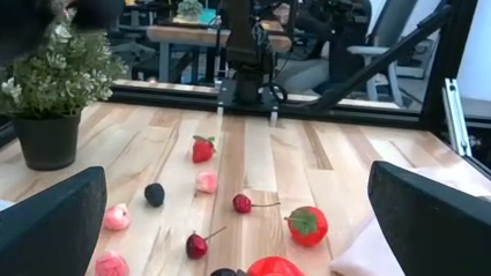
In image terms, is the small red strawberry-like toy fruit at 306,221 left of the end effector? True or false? false
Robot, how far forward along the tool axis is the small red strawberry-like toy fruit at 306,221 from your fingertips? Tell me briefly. About 235 mm along the axis.
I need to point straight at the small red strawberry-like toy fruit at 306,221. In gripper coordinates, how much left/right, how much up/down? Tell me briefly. Move the gripper 100 mm right and 183 mm down.
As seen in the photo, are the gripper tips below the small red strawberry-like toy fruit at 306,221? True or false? False.
